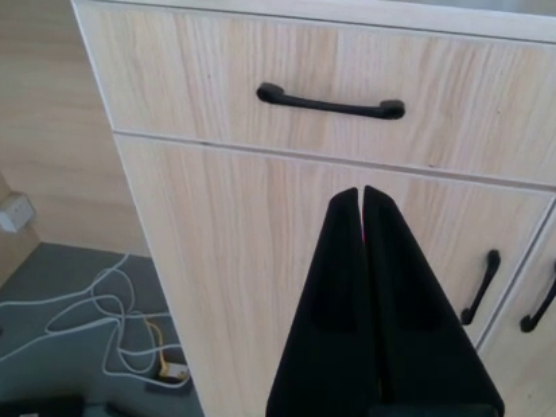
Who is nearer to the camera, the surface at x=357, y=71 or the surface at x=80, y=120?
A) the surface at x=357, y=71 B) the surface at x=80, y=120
A
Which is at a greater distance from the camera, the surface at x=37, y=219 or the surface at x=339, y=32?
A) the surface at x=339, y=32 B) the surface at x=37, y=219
B
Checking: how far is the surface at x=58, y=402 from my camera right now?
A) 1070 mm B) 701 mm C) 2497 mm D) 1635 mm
A
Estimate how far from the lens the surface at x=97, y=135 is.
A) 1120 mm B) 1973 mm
A
